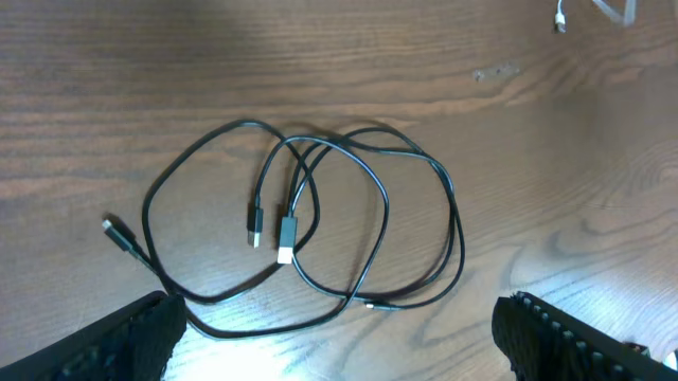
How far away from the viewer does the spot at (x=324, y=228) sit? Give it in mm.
330 mm
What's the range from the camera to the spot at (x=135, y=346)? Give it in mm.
76 mm
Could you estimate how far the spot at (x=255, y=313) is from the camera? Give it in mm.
299 mm
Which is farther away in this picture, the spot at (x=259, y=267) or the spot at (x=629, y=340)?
the spot at (x=629, y=340)
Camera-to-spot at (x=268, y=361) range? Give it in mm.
301 mm
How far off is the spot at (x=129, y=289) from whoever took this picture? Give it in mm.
262 mm
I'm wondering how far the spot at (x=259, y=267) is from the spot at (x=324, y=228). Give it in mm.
70 mm
